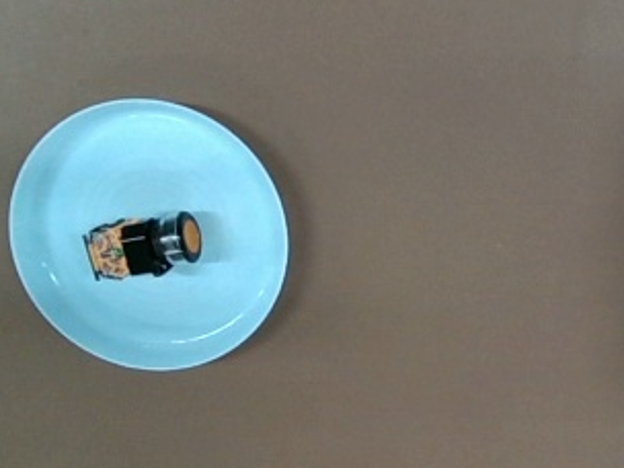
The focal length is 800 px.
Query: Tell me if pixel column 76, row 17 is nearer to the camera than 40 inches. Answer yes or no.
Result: yes
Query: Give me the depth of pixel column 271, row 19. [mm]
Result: 517 millimetres
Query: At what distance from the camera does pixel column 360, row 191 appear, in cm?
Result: 53.5 centimetres
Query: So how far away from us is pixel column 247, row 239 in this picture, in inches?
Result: 21.6 inches
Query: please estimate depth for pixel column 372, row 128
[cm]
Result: 52.4 centimetres
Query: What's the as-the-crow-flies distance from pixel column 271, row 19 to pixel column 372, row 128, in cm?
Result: 9.4 centimetres
